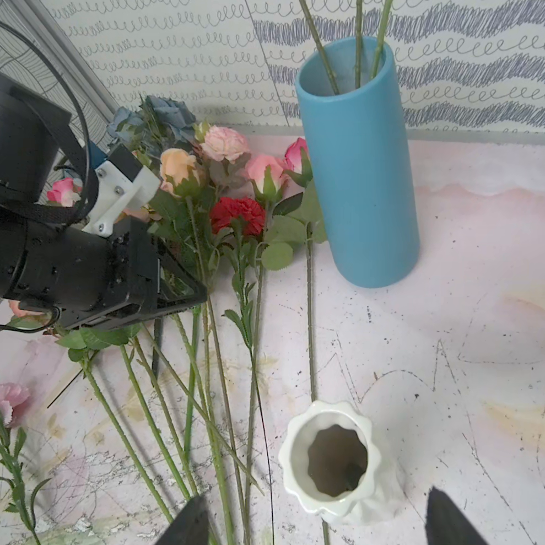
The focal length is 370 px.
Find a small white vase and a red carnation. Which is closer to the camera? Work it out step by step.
Small white vase: at (352, 501), depth ≈ 17.1 cm
Red carnation: at (231, 208), depth ≈ 45.2 cm
Compare the depths: 17.1 < 45.2
Closer to the camera: small white vase
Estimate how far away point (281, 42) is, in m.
0.50
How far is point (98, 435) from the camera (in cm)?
43.4
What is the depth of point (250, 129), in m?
0.64
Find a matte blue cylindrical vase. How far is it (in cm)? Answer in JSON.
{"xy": [352, 123], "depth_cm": 25.8}
